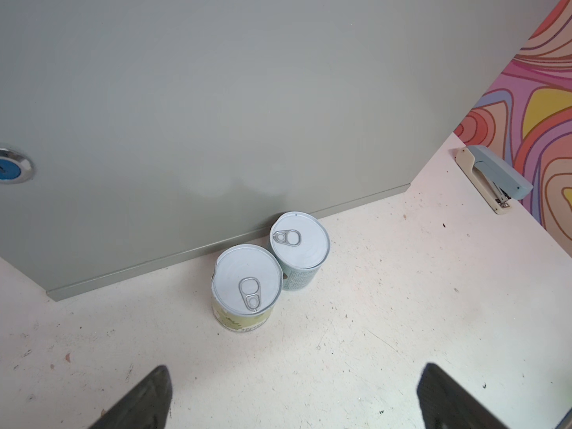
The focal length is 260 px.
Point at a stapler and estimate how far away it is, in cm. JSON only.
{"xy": [497, 180], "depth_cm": 52.5}
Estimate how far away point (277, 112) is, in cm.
21.9
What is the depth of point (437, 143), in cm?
40.3
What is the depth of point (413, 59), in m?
0.241
